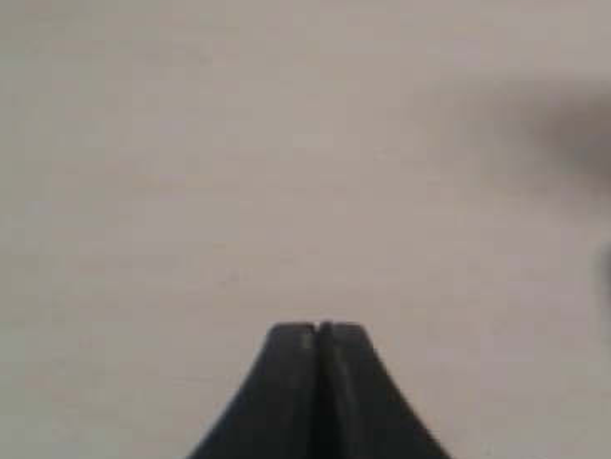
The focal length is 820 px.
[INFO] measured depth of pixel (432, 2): 63.4 cm
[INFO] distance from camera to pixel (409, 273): 39.4 cm
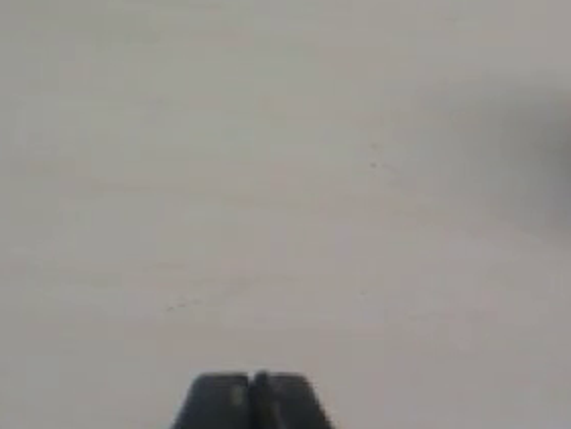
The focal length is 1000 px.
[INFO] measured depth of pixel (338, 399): 35.6 cm
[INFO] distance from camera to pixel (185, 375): 35.4 cm
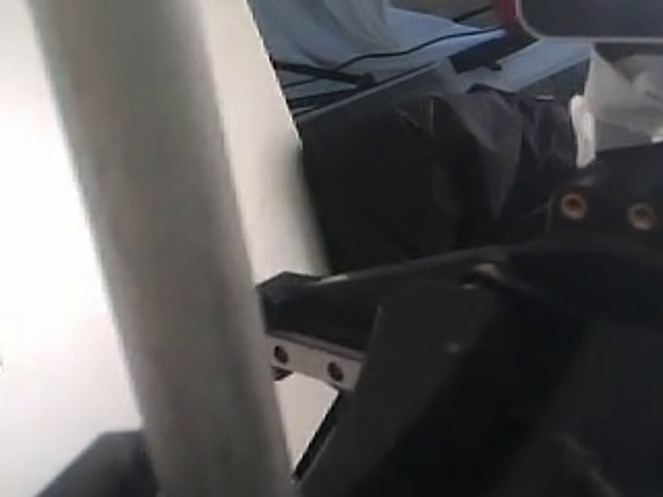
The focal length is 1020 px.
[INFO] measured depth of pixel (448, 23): 195.2 cm
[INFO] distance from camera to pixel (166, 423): 9.1 cm
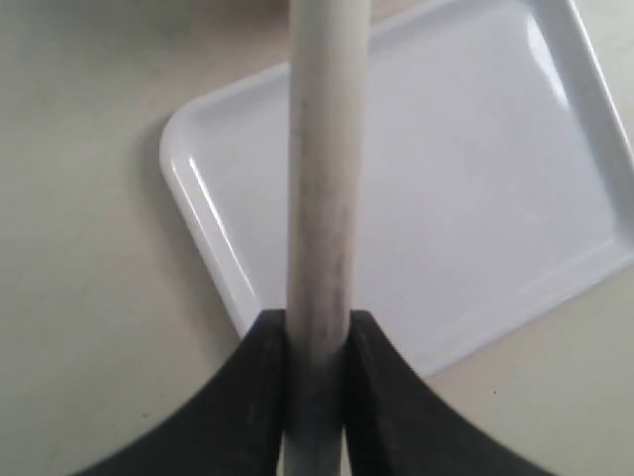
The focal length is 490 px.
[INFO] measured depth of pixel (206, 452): 6.2 cm
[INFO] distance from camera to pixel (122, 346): 26.4 cm
